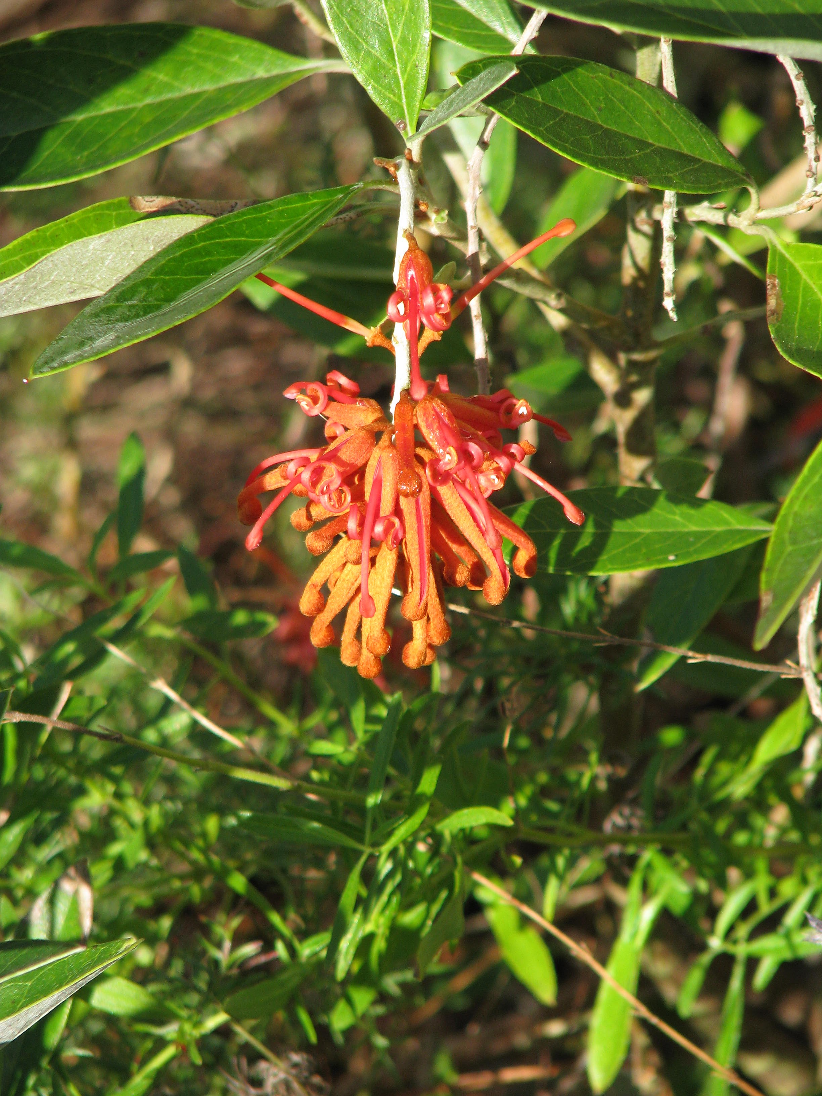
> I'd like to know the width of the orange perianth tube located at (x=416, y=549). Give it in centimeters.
0.4
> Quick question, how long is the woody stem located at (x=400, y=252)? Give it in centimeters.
3.5
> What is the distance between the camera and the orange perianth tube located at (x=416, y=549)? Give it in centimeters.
18.8
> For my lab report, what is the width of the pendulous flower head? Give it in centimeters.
4.6
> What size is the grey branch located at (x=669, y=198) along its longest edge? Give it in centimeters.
4.2
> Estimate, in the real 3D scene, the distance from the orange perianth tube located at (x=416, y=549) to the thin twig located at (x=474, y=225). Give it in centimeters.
4.9
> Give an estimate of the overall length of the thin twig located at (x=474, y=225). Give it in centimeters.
5.6
